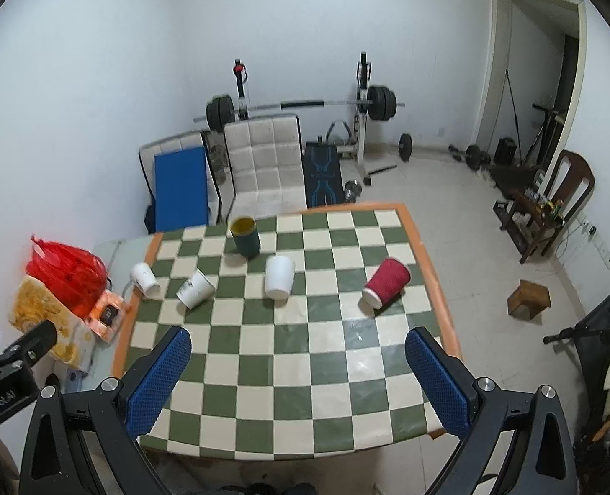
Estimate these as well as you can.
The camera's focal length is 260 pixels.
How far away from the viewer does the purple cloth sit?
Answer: This image doesn't seem to have a purple cloth in it.
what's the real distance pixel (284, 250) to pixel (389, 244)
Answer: 11.9 inches
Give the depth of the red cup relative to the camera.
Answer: 22.0 inches
